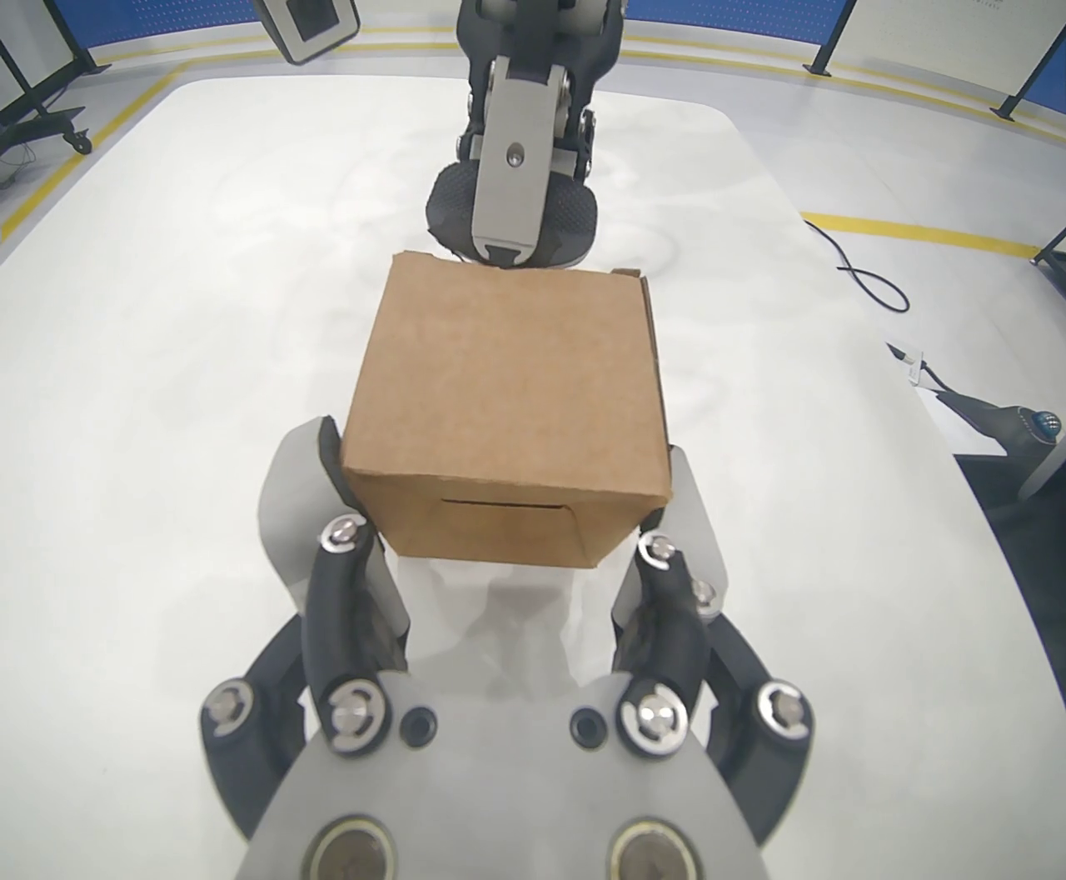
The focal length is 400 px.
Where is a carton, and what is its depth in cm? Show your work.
Position in the image: (508, 393)
Edges: (353, 398), (665, 429)
Size in pixels = sqrt((665 - 353)**2 + (429 - 398)**2) = 314 px
True size ~ 7.8 cm
Depth = focal length * true size / size in pixels = 400 * 7.8 / 314 = 9.9 cm
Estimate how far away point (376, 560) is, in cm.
8.5
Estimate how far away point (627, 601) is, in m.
0.09
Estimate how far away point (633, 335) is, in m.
0.12
